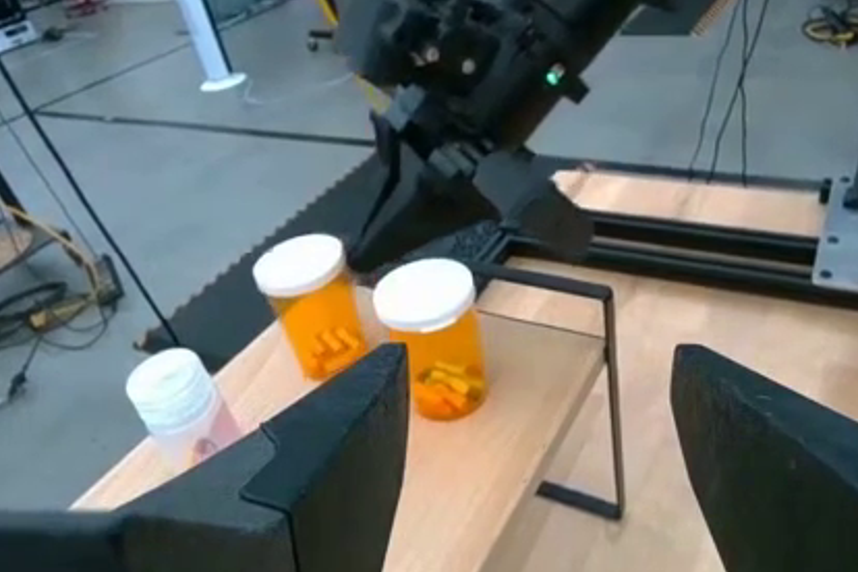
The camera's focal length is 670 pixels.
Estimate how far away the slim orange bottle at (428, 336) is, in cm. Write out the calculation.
Actual size ≈ 7.4 cm
Endpoints: (419, 262), (440, 419)
Size in pixels = √((440 - 419)² + (419 - 262)²) = 158 px
Depth = focal length · actual size / size in pixels = 670 · 7.4 / 158 = 31.4 cm
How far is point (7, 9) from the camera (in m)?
4.75
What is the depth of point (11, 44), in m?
4.84
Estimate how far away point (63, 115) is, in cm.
418.7
